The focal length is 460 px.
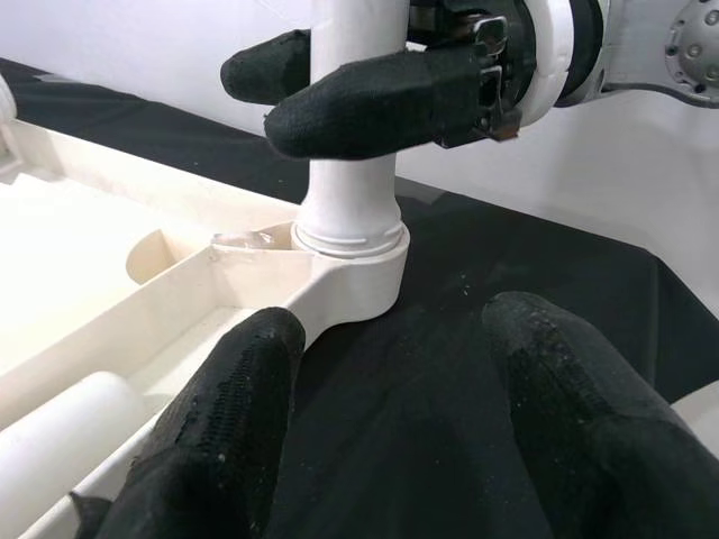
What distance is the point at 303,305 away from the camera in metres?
0.188

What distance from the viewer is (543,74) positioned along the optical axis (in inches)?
6.37

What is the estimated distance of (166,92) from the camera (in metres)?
0.494

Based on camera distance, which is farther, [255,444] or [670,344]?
[670,344]

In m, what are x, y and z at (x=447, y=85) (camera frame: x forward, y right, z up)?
(0.138, 0.025, 0.057)

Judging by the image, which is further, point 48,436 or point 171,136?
point 171,136

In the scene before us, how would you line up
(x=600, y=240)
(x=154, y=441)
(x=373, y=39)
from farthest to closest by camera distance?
(x=600, y=240), (x=373, y=39), (x=154, y=441)

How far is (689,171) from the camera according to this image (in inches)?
12.30

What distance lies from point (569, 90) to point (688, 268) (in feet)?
0.768

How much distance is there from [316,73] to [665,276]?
26.0 centimetres

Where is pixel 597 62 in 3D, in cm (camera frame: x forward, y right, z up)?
(17.6, 9.0, 8.2)

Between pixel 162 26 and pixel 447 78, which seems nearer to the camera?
pixel 447 78

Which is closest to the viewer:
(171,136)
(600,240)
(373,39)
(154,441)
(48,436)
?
(154,441)

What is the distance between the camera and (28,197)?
10.69 inches

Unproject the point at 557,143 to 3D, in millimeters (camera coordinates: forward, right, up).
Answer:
(342, 145, 98)

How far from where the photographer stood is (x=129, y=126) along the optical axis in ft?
1.458

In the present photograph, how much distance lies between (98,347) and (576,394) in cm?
16.2

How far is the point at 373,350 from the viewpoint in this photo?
0.220 m

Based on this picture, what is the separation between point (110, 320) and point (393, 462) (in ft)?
0.390

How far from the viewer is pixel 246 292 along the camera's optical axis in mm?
215

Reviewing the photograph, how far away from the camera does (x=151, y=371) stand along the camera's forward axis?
7.27 inches

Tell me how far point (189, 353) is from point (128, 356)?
25 millimetres

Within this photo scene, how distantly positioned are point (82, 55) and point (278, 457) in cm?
61.9
